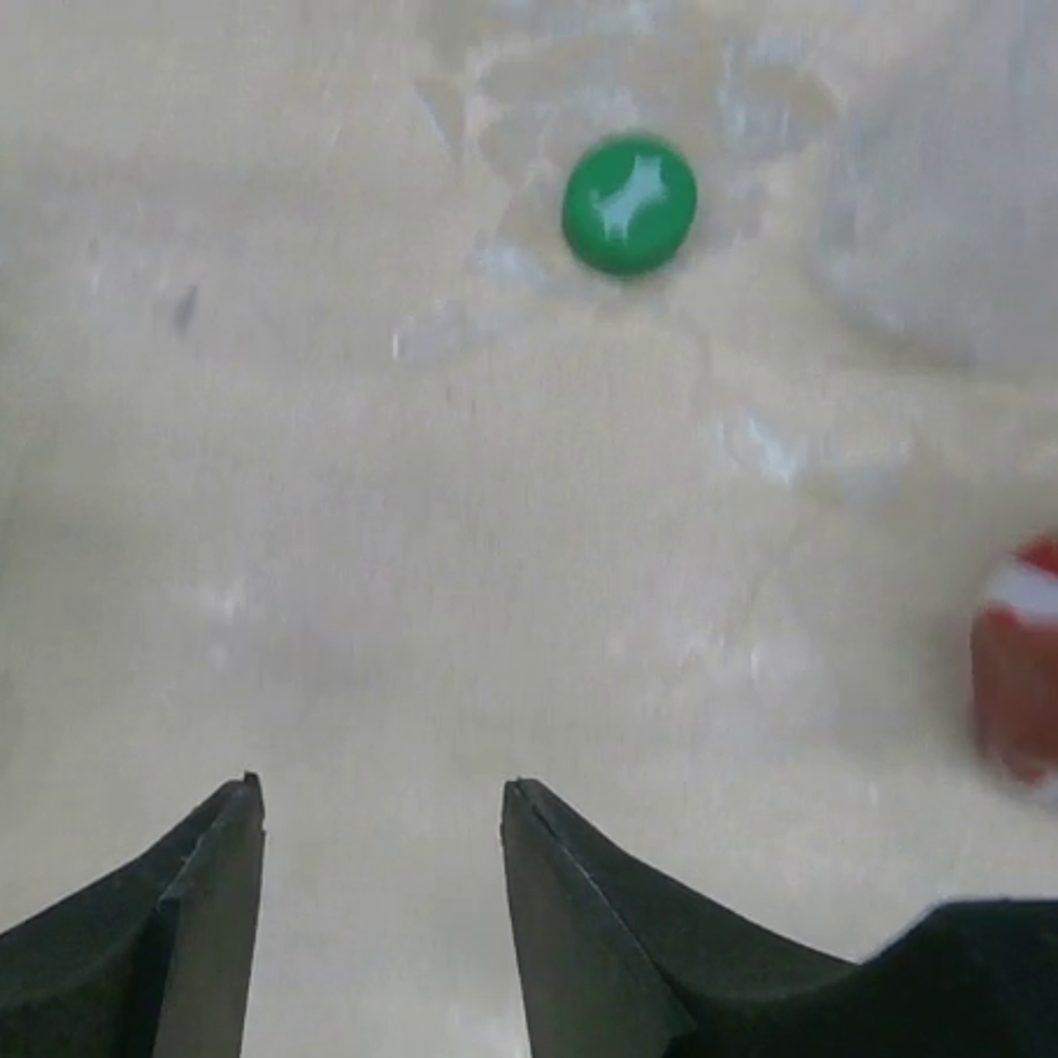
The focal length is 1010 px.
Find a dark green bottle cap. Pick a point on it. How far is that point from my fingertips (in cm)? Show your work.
Where the fingertips would meet: pixel (380, 819), depth ≈ 14.6 cm
Dark green bottle cap: pixel (628, 191), depth ≈ 22.2 cm
Forward = object depth - fingertip depth = 22.2 - 14.6 = 7.6 cm
Right of the fingertips ≈ 5.4 cm
Down from the fingertips ≈ -12.0 cm
Straight-line distance = √(forward² + right² + down²) = √(7.6² + 5.4² + (-12.0)²) = 15.2 cm
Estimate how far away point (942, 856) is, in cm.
22.2
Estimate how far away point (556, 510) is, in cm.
23.4
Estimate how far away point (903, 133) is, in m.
0.229
